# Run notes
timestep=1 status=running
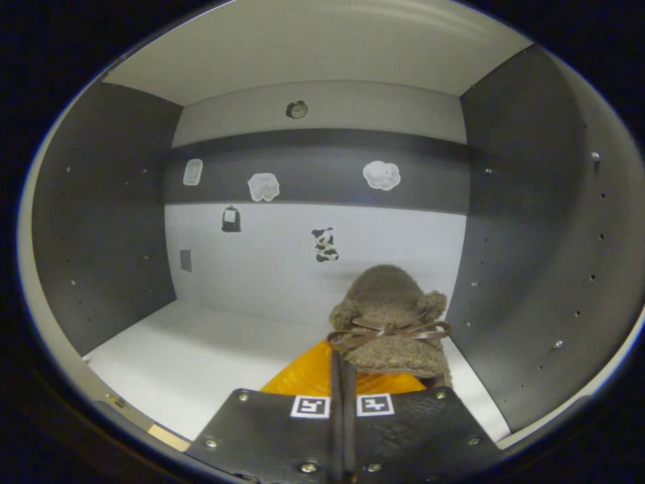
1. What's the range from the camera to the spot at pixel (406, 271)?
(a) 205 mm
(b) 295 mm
b
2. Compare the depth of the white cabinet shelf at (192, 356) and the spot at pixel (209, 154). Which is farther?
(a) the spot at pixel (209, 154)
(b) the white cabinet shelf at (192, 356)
a
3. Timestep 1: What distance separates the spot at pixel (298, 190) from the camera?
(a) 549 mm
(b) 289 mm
b
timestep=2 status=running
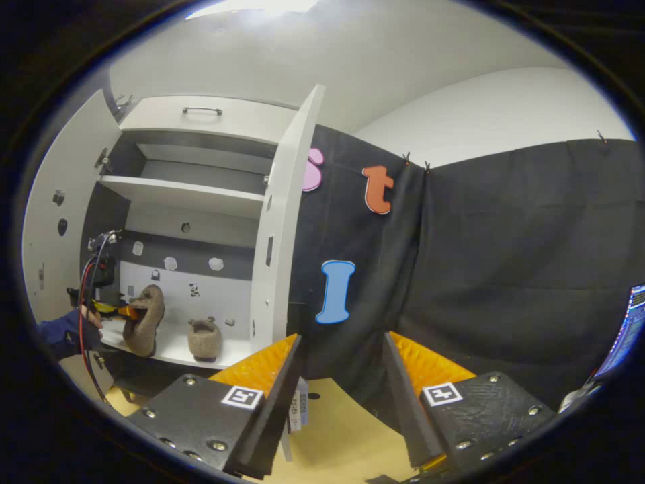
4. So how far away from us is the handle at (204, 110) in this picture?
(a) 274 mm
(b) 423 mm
b
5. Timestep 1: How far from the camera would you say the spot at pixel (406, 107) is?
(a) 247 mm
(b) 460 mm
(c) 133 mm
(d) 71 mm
a
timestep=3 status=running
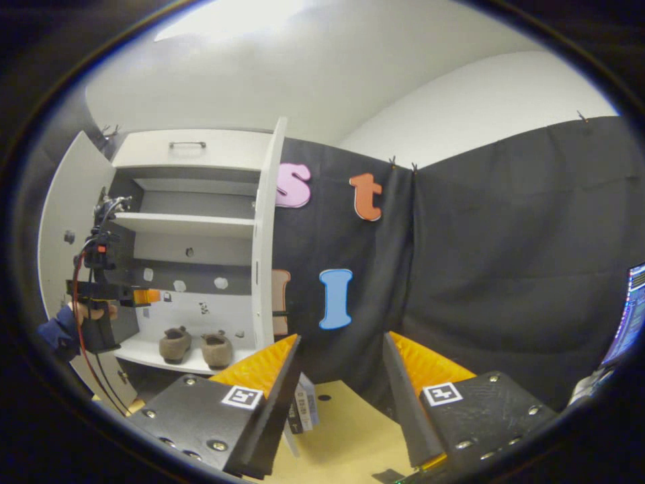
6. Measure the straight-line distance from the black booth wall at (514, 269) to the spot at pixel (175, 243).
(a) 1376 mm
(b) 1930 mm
a
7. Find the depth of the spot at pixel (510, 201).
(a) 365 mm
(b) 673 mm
b
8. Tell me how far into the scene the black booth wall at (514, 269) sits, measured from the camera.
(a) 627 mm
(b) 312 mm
a
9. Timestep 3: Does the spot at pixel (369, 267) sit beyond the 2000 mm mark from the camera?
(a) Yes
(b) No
b
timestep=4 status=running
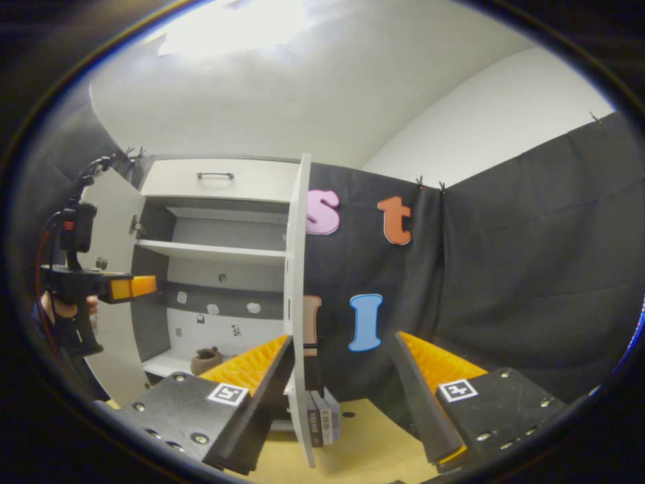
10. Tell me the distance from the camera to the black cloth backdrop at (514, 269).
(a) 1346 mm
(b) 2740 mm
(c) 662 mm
c
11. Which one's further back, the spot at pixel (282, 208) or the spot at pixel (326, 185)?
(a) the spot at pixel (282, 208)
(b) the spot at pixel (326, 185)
b
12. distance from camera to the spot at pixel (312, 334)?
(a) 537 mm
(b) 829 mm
b
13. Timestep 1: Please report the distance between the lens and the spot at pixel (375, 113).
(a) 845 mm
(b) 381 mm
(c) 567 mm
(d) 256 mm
d
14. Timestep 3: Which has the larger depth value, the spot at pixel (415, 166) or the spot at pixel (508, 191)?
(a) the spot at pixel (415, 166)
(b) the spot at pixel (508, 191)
a
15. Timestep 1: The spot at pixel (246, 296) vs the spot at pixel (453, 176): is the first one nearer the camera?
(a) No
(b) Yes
a
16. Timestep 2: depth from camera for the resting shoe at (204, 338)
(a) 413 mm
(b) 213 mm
a
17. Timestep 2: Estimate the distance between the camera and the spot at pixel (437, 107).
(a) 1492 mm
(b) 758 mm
a
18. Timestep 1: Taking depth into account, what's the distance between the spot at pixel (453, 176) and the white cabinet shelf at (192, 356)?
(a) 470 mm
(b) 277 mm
a
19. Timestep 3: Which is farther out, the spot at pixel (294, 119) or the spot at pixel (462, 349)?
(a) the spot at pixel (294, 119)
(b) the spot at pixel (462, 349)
a
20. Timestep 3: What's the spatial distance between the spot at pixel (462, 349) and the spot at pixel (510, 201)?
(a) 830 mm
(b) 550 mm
a
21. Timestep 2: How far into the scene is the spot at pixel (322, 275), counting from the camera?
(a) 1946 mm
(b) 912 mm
b
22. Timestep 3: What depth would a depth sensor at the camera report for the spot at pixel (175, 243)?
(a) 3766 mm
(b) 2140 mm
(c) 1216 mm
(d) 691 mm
d
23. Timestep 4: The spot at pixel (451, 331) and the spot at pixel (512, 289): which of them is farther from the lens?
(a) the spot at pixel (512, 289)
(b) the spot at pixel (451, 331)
b
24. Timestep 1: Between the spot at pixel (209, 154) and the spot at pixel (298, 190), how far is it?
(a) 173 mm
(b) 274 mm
a
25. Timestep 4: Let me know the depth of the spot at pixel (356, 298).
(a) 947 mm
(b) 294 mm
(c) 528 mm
a
